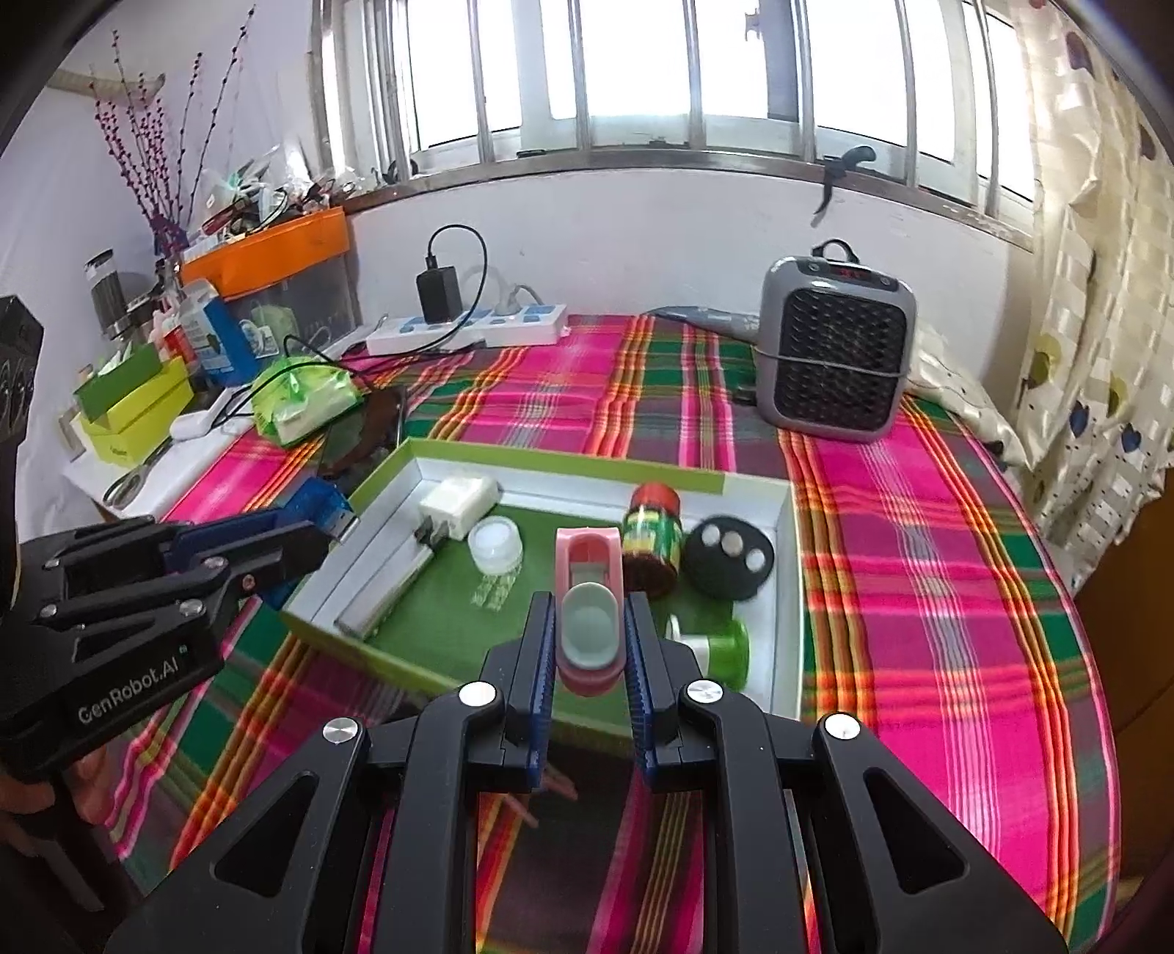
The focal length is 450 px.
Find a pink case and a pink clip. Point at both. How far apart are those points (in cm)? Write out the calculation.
Pink case: pixel (593, 544), depth: about 12.2 cm
Pink clip: pixel (588, 610), depth: about 10.8 cm
Gap across the image: about 1.5 cm
Depth gap = 12.2 - 10.8 = 1.4 cm
Straight-line distance = sqrt(gap across the image^2 + depth gap^2) = sqrt(1.5^2 + 1.4^2) = 2.1 cm
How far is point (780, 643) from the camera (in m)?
0.180
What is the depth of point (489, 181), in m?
0.490
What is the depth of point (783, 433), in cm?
31.6
